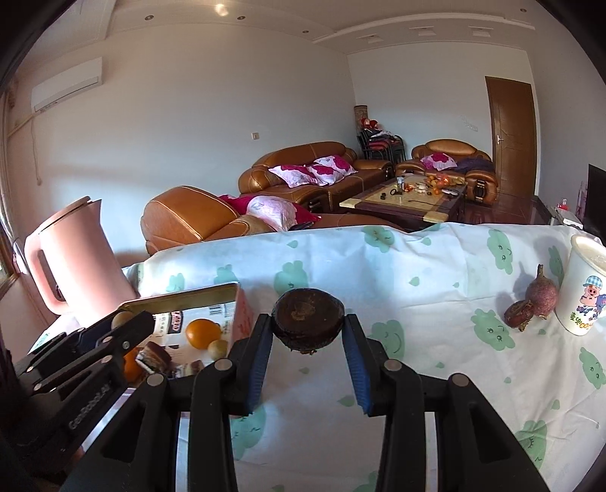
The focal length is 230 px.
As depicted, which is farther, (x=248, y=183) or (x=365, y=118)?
(x=365, y=118)

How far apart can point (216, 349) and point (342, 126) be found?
4.231 metres

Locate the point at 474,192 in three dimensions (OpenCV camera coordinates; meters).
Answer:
(2.219, -0.893, 2.366)

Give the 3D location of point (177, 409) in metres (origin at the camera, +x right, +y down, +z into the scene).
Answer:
(-0.045, 0.053, 0.061)

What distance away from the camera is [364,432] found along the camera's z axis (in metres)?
0.137

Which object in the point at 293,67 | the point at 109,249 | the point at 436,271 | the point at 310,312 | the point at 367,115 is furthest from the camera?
the point at 367,115

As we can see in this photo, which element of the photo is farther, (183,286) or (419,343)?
(183,286)

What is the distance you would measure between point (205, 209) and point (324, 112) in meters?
3.092

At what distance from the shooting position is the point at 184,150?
1.949 metres

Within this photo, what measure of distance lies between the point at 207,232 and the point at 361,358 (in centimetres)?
110.4

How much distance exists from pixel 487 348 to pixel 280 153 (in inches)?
112.42

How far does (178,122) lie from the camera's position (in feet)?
5.898

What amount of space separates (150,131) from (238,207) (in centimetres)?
143.9

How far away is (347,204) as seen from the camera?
1.644 meters

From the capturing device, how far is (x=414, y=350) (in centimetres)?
19.5

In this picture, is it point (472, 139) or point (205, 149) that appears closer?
point (205, 149)

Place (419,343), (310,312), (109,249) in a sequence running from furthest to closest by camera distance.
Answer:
(109,249)
(419,343)
(310,312)

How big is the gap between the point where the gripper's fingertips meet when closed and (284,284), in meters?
0.160

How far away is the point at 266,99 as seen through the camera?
244.2cm

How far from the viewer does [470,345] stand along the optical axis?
178mm

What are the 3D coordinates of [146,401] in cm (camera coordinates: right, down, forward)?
(-5.0, 4.5, 5.1)

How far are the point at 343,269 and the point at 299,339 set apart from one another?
17.6 cm

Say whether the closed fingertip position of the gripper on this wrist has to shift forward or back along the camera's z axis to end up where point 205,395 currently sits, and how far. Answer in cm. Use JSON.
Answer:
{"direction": "back", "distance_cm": 7.1}

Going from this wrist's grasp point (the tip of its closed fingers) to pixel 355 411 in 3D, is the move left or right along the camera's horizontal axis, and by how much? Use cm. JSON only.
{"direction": "right", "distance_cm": 3.9}

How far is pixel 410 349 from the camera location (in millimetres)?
196

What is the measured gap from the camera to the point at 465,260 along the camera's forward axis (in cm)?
23.5

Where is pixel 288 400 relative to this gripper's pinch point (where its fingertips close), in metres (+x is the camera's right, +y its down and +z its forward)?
(-0.015, 0.082, 0.042)
